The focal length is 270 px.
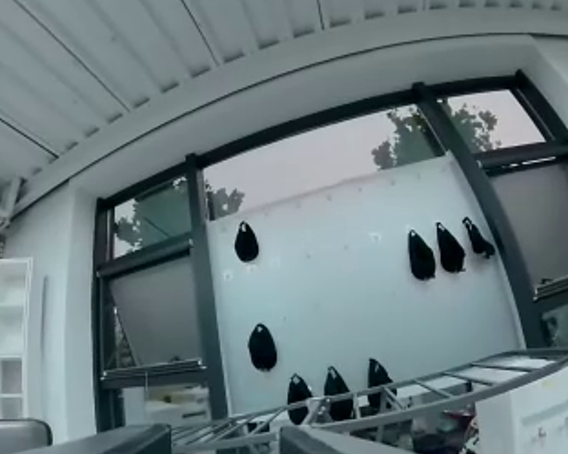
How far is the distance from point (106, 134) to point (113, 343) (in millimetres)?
1584

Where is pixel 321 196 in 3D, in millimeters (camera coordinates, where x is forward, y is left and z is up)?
(1722, -225, 188)

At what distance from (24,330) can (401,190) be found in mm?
2419

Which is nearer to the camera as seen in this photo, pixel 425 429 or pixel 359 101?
pixel 425 429

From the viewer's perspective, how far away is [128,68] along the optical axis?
154.0cm

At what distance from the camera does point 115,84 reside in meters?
1.597

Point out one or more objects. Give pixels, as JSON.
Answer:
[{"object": "rack", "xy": [399, 391]}]

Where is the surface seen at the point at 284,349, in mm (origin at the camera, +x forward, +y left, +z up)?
(1376, -23, -642)

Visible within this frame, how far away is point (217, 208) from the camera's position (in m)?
1.860

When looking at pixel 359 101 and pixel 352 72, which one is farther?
pixel 359 101

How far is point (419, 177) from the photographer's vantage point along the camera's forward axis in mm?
1652

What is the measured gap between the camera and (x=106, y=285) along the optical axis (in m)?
1.721

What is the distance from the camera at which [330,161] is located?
1835mm

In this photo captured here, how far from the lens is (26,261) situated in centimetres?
128.5

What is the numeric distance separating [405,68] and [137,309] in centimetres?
242.2

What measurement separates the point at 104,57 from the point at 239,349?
1.964 meters

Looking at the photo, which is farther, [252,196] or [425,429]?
[252,196]

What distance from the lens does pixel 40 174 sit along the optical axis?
186.6 cm
